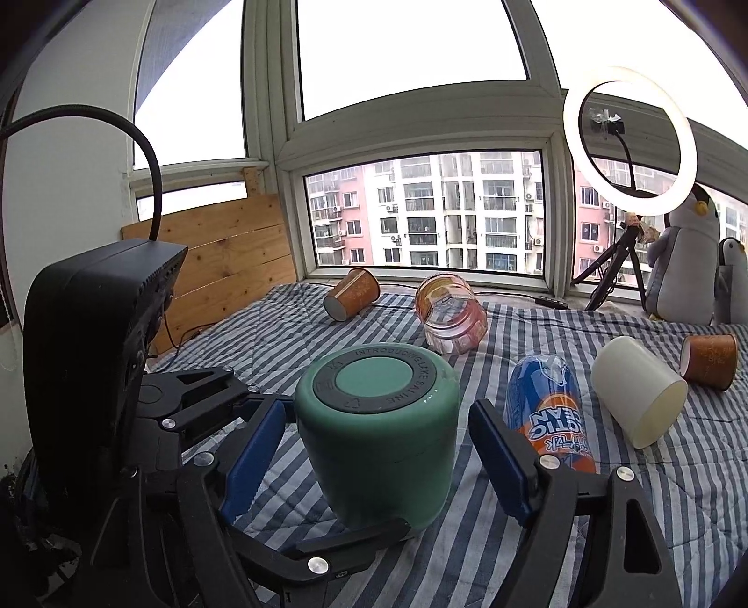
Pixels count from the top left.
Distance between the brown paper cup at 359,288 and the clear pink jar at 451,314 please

Around 199 millimeters.

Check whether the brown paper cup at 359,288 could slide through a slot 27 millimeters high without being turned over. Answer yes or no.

No.

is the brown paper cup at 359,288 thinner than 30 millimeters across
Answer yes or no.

No.

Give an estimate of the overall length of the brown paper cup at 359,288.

Around 103 millimeters.

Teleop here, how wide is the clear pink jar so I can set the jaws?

Around 73 millimeters.

